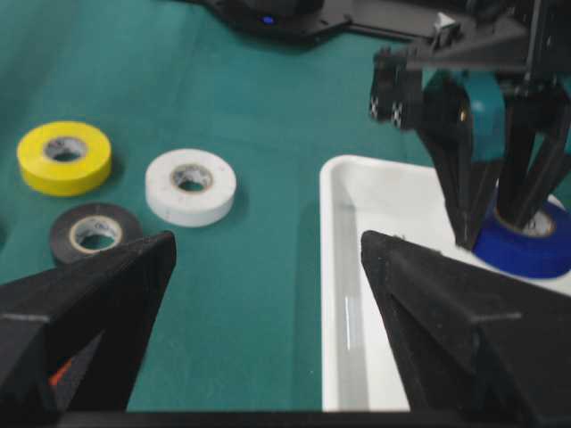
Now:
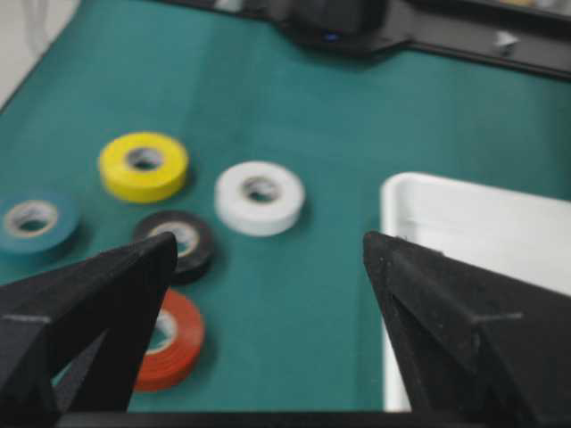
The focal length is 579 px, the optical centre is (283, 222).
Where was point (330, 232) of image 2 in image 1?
[266, 220]
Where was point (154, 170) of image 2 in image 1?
[76, 161]
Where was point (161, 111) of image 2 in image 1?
[84, 99]
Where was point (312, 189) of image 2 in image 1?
[245, 175]
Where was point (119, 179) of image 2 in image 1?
[37, 172]
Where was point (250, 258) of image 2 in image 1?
[181, 250]
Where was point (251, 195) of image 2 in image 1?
[182, 184]
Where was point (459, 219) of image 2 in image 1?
[399, 203]
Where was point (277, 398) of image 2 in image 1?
[211, 397]
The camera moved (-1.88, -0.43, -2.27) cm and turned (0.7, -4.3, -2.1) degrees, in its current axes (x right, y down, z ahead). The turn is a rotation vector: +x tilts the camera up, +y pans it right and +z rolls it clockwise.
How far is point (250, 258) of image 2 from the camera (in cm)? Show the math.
Match in image 1: (181, 250)
Lens distortion: small
Corrected for the turn = (181, 250) rotated by (-0.7, 4.3, 2.1) degrees = (224, 254)
Shift in x = 224 - 250 = -26 px
Pixels from centre = 224 - 283 = -59 px
Depth = (focal length · move right - pixels from centre · move ahead) / shift = (579 · (-1.88) - (-59) · (-2.27)) / (-26) = (-1088.52 - 133.93) / (-26) = -1222.45 / (-26) = 47.0 cm
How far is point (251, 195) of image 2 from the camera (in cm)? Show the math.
Match in image 1: (182, 184)
Lens distortion: small
Corrected for the turn = (182, 184) rotated by (-0.7, 4.3, 2.1) degrees = (228, 189)
Shift in x = 228 - 251 = -23 px
Pixels from centre = 228 - 283 = -55 px
Depth = (focal length · move right - pixels from centre · move ahead) / shift = (579 · (-1.88) - (-55) · (-2.27)) / (-23) = (-1088.52 - 124.85) / (-23) = -1213.37 / (-23) = 52.8 cm
